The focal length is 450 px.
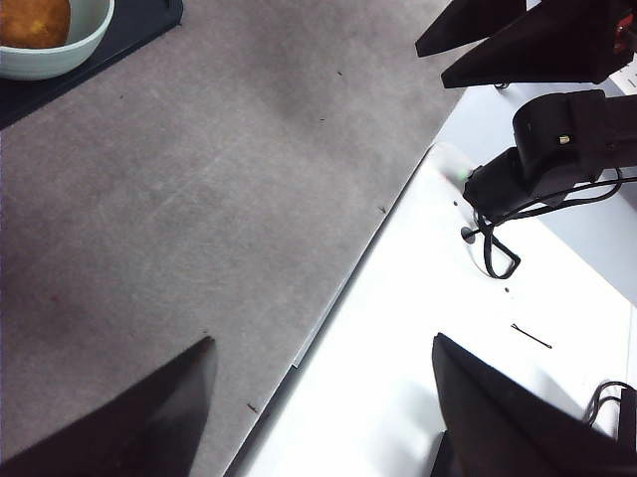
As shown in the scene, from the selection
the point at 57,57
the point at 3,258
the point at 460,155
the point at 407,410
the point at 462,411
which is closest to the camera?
the point at 462,411

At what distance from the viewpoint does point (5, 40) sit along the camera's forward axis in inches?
11.49

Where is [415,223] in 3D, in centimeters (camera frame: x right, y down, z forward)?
(8.9, -1.6, 44.8)

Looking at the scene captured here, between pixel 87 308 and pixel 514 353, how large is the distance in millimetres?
376

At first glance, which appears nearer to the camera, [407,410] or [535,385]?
[407,410]

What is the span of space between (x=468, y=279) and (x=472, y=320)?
4.2 centimetres

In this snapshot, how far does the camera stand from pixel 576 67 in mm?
220

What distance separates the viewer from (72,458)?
7.0 cm

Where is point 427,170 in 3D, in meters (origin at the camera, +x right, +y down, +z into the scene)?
(0.110, -0.075, 0.490)

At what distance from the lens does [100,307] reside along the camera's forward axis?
0.281 m

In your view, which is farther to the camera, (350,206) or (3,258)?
(350,206)

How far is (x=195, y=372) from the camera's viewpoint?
0.339 feet

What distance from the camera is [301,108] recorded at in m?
0.433

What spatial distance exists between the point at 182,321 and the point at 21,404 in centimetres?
9.6

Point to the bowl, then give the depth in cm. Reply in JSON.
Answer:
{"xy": [60, 49], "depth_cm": 28.4}

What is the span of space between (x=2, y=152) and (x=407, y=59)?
43.9cm

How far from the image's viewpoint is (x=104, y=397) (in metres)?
0.264

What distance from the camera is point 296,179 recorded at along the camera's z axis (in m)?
0.397
